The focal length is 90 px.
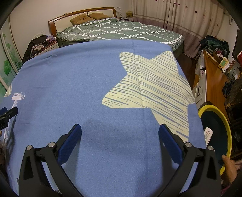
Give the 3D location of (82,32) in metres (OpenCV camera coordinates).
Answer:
(-0.556, -1.017, 1.066)

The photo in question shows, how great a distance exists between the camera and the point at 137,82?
159 mm

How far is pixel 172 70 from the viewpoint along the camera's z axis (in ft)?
0.57

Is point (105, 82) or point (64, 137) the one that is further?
point (105, 82)

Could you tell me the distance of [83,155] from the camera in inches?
3.67

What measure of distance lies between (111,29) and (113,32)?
0.20m

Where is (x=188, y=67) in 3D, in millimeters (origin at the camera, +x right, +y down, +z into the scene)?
(1560, -720, 1596)

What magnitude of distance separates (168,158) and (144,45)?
265 mm

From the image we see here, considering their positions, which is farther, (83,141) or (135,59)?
(135,59)

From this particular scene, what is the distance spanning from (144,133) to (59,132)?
4.72 inches

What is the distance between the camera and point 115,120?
121 mm

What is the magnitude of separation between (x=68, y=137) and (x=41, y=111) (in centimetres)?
11.0

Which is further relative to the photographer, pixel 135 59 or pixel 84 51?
pixel 84 51

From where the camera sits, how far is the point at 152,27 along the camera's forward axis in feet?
4.30

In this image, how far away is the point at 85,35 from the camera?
0.91 metres

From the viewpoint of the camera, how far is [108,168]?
3.36 inches

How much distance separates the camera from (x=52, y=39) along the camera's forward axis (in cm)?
122.6
